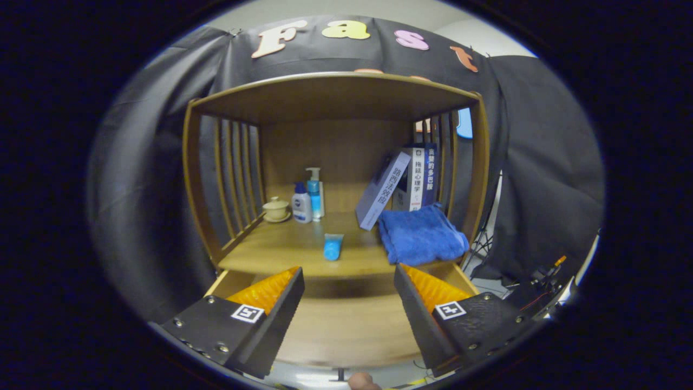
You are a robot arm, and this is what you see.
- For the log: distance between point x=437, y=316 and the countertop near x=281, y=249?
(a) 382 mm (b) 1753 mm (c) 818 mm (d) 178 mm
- a
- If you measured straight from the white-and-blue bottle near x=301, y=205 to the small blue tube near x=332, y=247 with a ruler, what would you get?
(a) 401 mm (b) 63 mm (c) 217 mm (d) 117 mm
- c
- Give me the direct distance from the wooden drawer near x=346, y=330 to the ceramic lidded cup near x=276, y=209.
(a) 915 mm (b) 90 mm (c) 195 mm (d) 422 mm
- d
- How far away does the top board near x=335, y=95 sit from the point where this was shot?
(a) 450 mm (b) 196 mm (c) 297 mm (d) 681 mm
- c
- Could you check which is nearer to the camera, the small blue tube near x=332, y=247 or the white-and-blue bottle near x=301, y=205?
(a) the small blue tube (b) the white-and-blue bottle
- a
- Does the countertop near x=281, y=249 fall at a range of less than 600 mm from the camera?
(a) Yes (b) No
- a
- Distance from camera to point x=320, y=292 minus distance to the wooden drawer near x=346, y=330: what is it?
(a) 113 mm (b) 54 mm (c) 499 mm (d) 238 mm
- a
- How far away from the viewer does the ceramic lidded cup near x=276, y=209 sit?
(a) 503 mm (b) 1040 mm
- a
